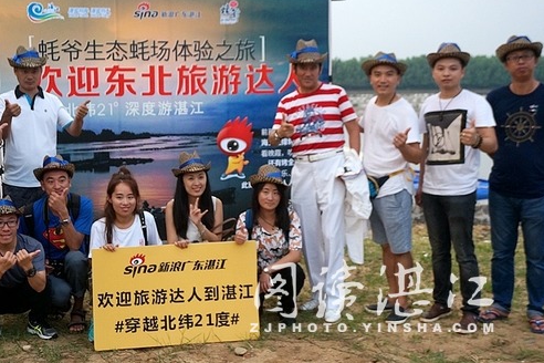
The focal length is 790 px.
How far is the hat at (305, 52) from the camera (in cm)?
491.2
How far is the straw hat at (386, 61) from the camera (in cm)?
506.0
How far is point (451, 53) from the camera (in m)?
4.838
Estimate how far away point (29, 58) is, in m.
5.295
